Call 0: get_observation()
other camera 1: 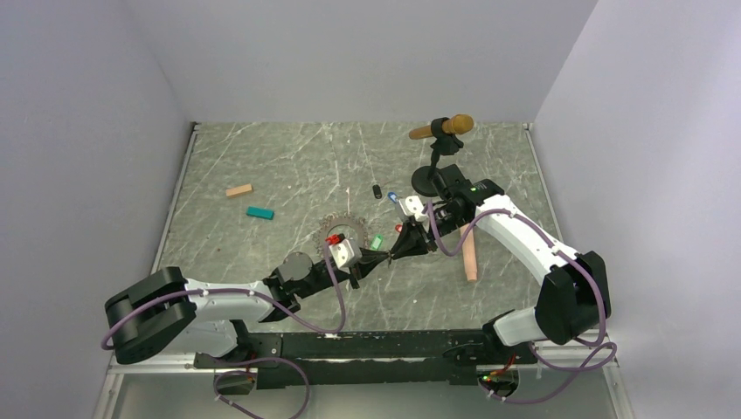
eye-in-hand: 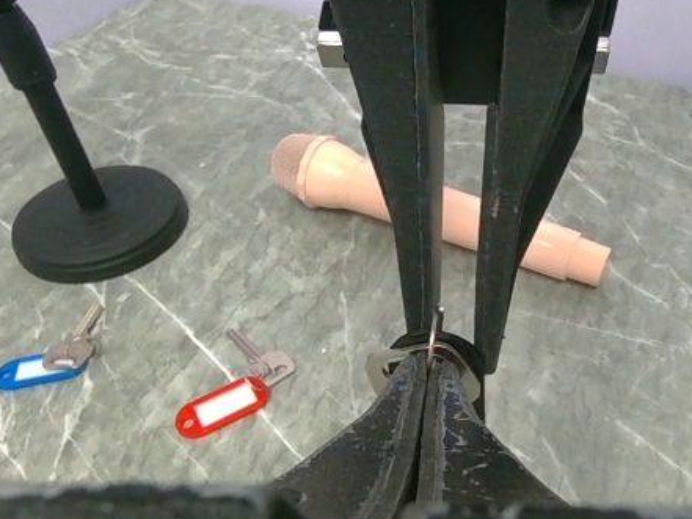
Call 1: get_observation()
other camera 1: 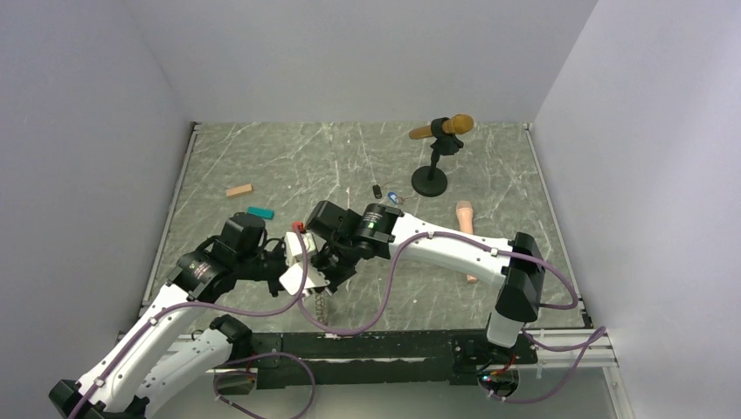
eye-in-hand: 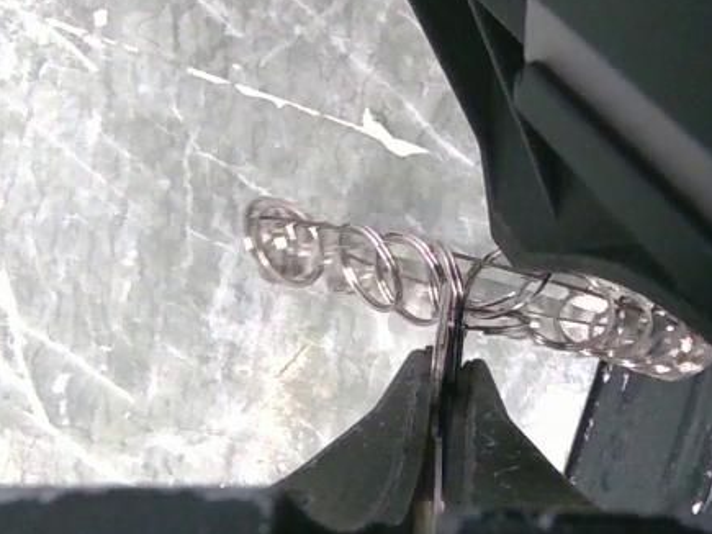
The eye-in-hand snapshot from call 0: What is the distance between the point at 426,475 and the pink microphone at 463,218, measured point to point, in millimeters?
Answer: 350 millimetres
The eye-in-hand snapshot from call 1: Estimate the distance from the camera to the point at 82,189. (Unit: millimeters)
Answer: 327 millimetres
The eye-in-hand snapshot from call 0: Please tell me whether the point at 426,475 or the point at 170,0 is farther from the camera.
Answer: the point at 170,0
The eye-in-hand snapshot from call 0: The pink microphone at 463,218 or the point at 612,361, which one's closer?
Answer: the point at 612,361
